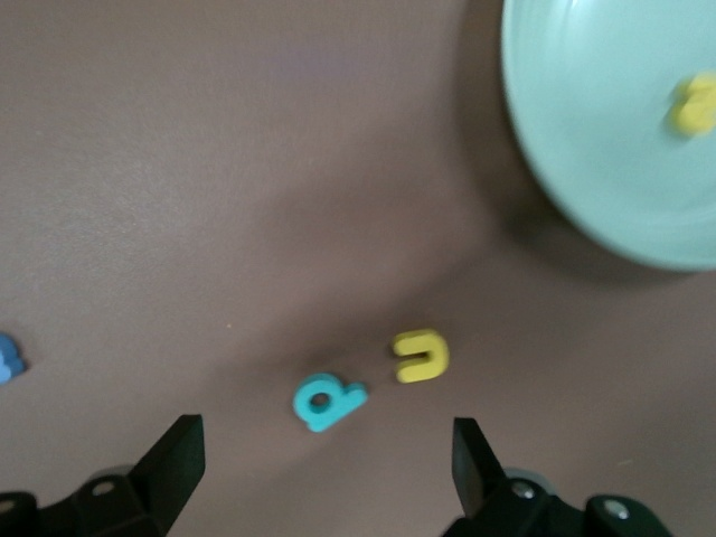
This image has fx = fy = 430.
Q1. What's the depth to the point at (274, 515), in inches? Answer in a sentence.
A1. It's about 8.9in away.

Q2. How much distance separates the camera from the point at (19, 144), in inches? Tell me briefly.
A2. Around 7.2in.

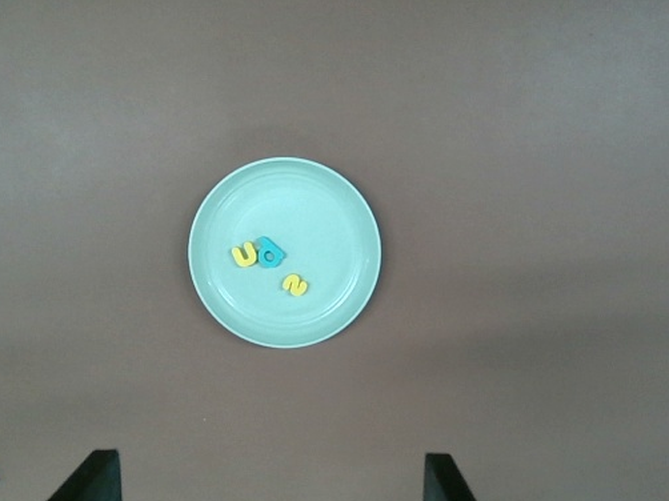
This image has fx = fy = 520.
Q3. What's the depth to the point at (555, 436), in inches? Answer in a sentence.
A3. It's about 23.4in away.

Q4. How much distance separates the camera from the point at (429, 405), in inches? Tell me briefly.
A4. Around 23.0in.

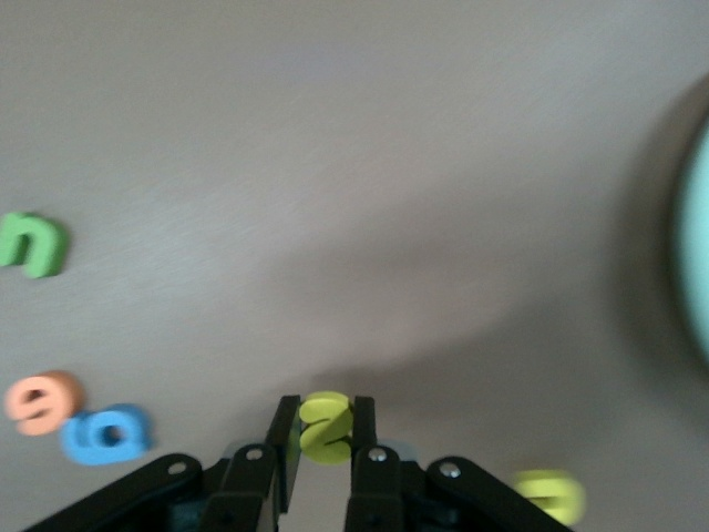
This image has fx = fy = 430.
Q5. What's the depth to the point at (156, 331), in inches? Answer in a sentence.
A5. It's about 7.6in away.

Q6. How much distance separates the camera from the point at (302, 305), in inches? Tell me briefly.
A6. Around 7.6in.

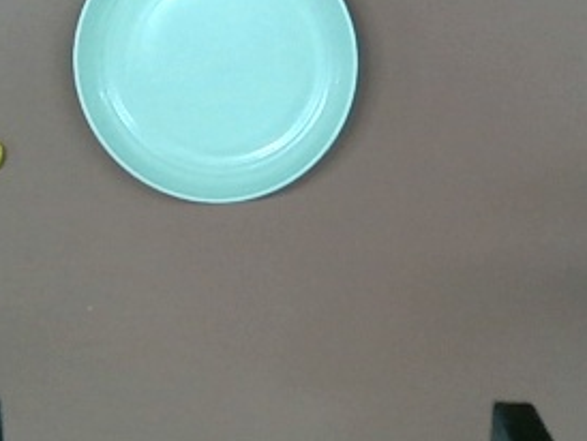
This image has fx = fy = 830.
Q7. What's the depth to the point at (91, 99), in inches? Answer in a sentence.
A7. It's about 23.0in away.

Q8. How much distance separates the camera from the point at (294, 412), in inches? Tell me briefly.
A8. Around 26.3in.

